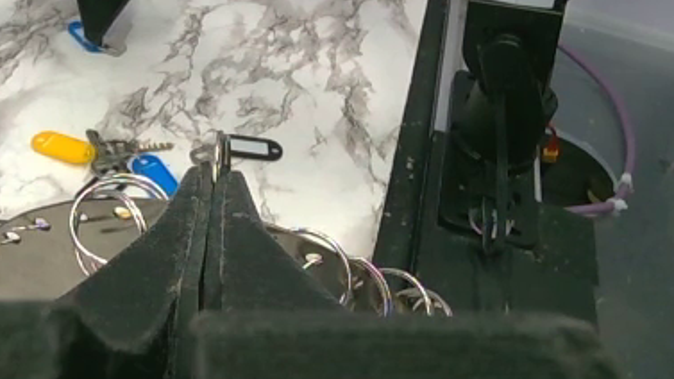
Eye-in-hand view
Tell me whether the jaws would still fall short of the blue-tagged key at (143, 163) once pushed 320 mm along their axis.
no

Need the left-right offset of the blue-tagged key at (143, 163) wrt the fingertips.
left 6.7 cm

